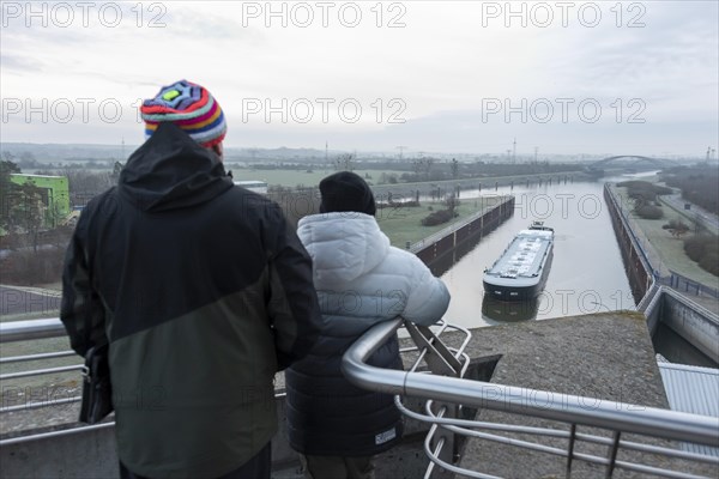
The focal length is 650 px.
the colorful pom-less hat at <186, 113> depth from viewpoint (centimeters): 179.0
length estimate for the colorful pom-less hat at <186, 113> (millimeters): 240
